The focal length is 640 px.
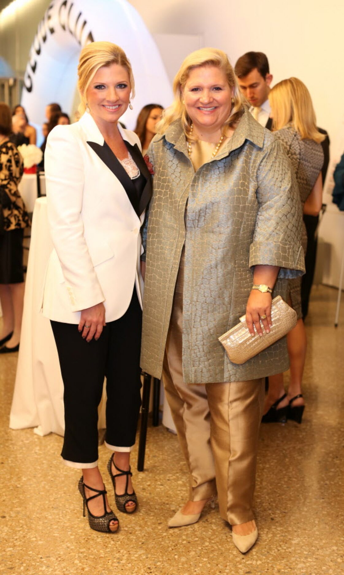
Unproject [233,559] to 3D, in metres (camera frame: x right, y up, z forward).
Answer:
(0.19, -0.86, 2.02)

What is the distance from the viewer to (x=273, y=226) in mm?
1900

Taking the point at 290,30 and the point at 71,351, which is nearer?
the point at 71,351

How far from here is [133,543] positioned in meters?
2.10

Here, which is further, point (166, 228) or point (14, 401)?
point (14, 401)

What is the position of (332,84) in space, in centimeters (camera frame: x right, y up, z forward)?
(145, 183, 581)

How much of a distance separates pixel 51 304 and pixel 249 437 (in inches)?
29.8

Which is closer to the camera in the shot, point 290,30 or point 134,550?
point 134,550

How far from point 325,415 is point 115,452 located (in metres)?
1.33

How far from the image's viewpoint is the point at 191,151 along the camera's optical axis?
2.01 m

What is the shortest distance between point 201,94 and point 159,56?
513 cm

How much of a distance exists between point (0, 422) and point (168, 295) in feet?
4.80

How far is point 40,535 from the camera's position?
2141 mm

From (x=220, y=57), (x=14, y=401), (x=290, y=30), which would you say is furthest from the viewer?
(x=290, y=30)

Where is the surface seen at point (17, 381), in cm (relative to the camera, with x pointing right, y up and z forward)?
(-72, -44, 300)

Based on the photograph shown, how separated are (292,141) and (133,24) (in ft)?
14.5

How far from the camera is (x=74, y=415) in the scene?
6.92 feet

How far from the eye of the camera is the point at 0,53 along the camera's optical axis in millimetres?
13633

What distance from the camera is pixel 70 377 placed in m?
2.07

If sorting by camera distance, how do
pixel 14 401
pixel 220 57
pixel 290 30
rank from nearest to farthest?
pixel 220 57 → pixel 14 401 → pixel 290 30

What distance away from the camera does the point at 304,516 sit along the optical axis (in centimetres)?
229

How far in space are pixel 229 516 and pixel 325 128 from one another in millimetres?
4719

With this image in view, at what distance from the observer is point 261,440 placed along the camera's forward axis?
115 inches
